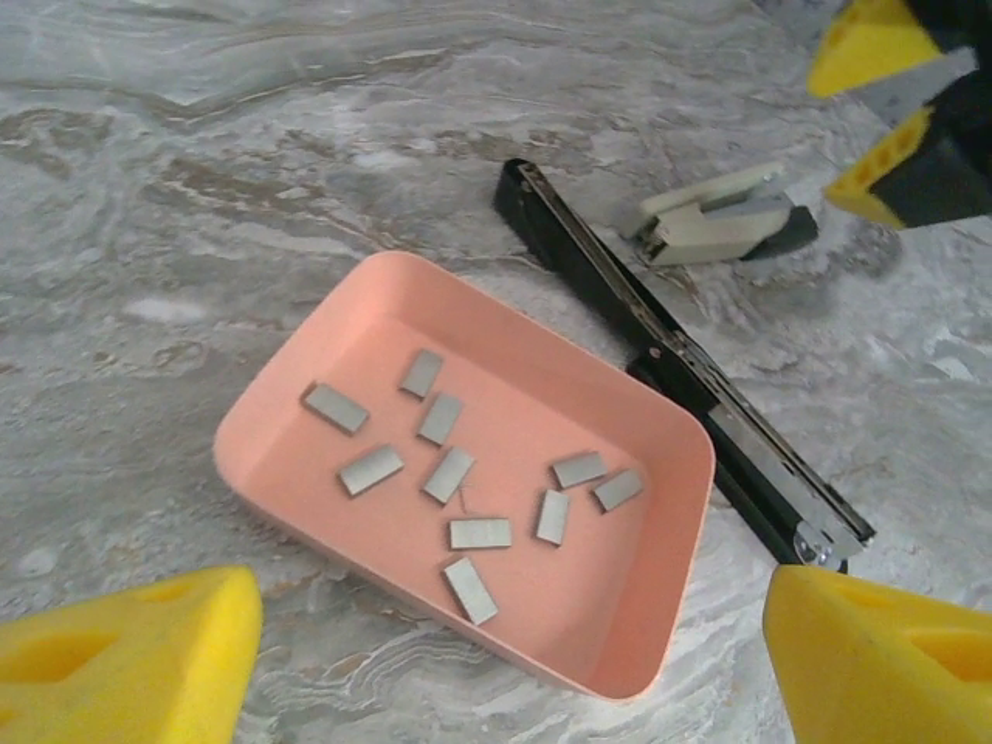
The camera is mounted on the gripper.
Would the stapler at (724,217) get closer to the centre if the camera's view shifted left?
No
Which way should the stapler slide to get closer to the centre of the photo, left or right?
Left
